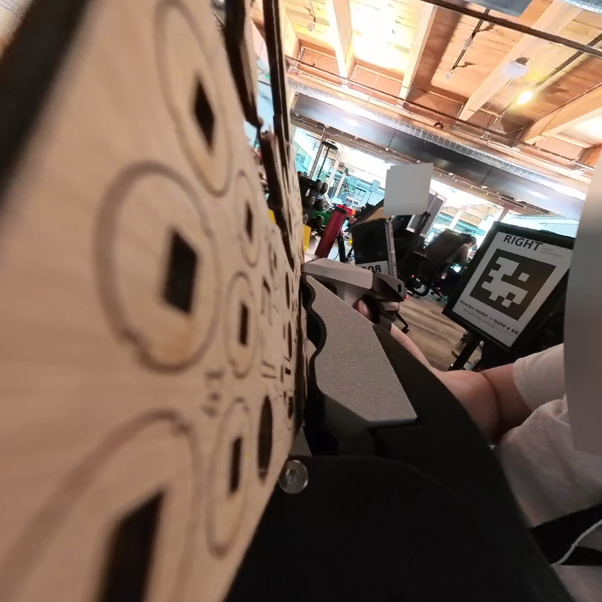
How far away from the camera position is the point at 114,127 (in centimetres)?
2.6

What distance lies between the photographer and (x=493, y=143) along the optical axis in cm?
468.2

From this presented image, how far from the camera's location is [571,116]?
353.3 centimetres

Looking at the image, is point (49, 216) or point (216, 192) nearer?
point (49, 216)

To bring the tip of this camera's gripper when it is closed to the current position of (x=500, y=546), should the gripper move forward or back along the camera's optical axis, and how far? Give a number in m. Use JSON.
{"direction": "back", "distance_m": 0.110}

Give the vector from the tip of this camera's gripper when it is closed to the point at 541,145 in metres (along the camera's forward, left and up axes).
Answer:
(4.373, -4.312, 2.781)

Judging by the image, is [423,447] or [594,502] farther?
[594,502]

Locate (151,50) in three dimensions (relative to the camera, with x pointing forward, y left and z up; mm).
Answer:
(23, 14, 23)

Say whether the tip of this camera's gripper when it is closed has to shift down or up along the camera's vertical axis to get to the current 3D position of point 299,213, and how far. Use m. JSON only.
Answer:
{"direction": "up", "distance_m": 0.035}

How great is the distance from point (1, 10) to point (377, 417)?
21.71 inches

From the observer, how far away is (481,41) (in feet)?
11.416

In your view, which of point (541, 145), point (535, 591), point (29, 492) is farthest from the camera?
point (541, 145)

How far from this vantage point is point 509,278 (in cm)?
68.0

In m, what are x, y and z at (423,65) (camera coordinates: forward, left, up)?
(4.376, -2.127, 4.083)

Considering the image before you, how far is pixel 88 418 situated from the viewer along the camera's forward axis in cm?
2.2

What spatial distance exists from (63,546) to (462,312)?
3.050 ft

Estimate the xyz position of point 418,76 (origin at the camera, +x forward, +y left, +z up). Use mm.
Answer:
(4677, -2180, 4166)

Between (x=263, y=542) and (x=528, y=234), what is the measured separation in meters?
0.877

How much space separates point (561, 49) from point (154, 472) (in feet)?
16.971

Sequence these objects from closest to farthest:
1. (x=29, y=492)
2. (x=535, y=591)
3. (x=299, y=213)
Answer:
1. (x=29, y=492)
2. (x=535, y=591)
3. (x=299, y=213)

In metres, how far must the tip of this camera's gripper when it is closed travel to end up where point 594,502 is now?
0.316

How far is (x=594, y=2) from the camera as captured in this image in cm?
163.8

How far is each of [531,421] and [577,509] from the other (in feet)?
0.278

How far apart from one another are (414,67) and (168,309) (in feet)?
18.353

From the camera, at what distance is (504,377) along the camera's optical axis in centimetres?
35.2

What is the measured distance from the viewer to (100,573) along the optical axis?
23 millimetres
